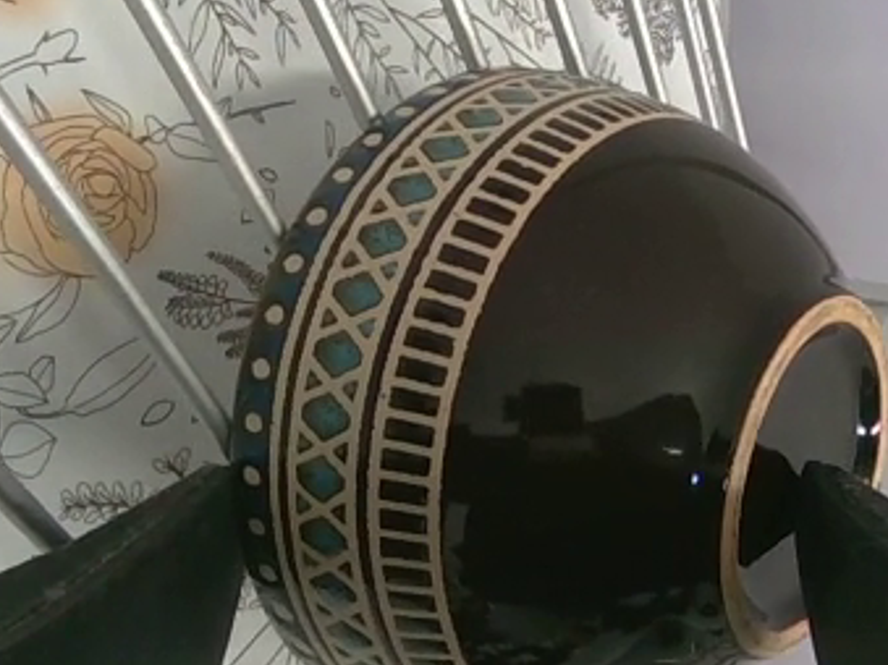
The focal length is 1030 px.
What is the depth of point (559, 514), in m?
0.120
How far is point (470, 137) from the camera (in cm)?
12.9
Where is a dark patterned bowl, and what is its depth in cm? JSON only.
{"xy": [559, 344], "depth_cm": 12.0}
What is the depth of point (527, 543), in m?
0.120
